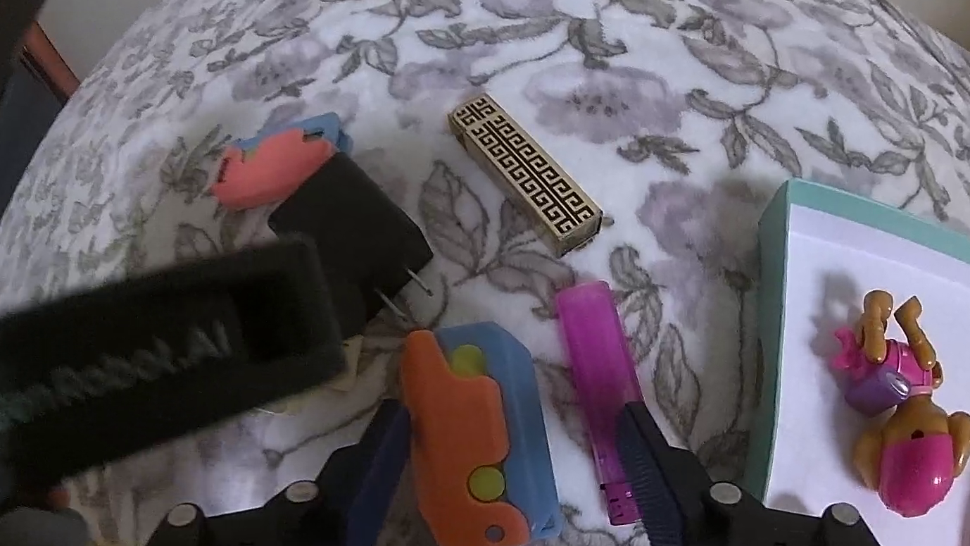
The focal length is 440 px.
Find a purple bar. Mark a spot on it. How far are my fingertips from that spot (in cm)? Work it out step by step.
Where the fingertips would meet: pixel (513, 414), depth ≈ 12.9 cm
Purple bar: pixel (596, 361), depth ≈ 13.8 cm
Ahead = object depth - fingertip depth = 13.8 - 12.9 = 0.9 cm
Right of the fingertips ≈ 2.7 cm
Down from the fingertips ≈ -1.5 cm
Straight-line distance = sqrt(ahead^2 + right^2 + down^2) = sqrt(0.9^2 + 2.7^2 + (-1.5)^2) = 3.2 cm
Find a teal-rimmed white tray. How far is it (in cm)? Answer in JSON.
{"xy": [775, 290], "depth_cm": 12.3}
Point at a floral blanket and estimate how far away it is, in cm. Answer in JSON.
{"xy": [571, 8], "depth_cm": 21.8}
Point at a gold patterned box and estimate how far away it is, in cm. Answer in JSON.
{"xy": [526, 173], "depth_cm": 16.0}
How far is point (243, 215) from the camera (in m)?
0.19
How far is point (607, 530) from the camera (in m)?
0.12
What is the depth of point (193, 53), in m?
0.28
